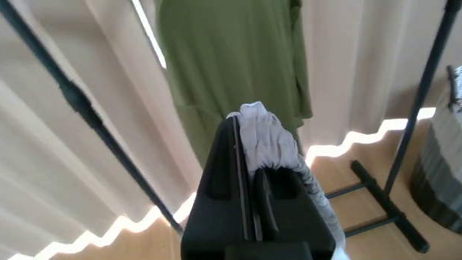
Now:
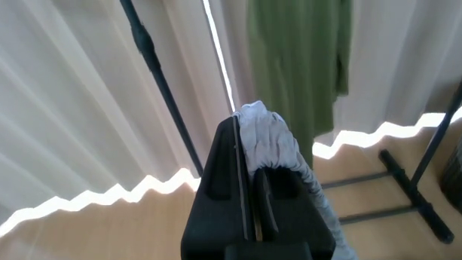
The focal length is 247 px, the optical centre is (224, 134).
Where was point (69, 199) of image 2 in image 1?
[35, 253]
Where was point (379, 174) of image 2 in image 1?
[353, 186]
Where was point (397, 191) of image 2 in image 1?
[372, 202]
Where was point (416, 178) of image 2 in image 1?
[388, 186]
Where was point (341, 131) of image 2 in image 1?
[311, 147]
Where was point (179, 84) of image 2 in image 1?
[136, 124]
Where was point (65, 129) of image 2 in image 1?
[16, 184]
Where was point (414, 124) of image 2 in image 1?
[377, 131]
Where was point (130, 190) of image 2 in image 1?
[101, 233]
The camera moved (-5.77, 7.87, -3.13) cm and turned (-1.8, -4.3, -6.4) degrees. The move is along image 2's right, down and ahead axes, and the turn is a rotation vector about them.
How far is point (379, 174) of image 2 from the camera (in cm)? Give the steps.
Match in image 1: (353, 186)
Lens distortion: small
Without the rotation = (353, 186) rotated by (1.8, 4.3, 6.4) degrees = (370, 196)
Shift in y = 196 − 174 = 22 px
Pixels from centre = 196 − 134 = 62 px
Depth = (focal length × move down − pixels from centre × move ahead) / shift = (247 × 7.87 − 62 × (-3.13)) / 22 = (1943.89 − (-194.06)) / 22 = 2137.95 / 22 = 97.2 cm
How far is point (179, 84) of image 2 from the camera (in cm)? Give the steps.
Match in image 1: (136, 124)
Lens distortion: small
Without the rotation = (136, 124) rotated by (1.8, 4.3, 6.4) degrees = (158, 108)
Shift in y = 108 − 84 = 24 px
Pixels from centre = 108 − 134 = -26 px
Depth = (focal length × move down − pixels from centre × move ahead) / shift = (247 × 7.87 − (-26) × (-3.13)) / 24 = (1943.89 − 81.38) / 24 = 1862.51 / 24 = 77.6 cm
